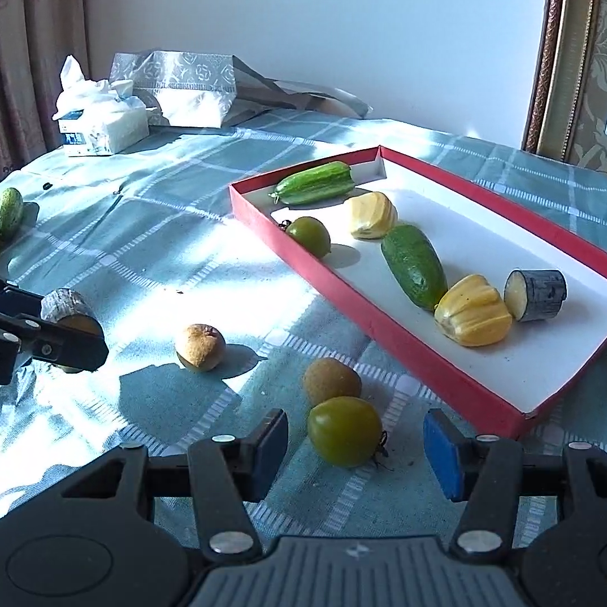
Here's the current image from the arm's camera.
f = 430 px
1. If one arm comes in from the left edge of the photo and another from the right, which arm is farther from the dark green cucumber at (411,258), left or right?
left
2. Ranking the objects by how close they appear to the image's bottom edge, closest first, does the green tomato at (342,426) rank above the dark green cucumber?
yes
3. Hooking the dark green cucumber and towing it rightward across the picture would take it which way, toward the centre or away from the centre?
away from the centre
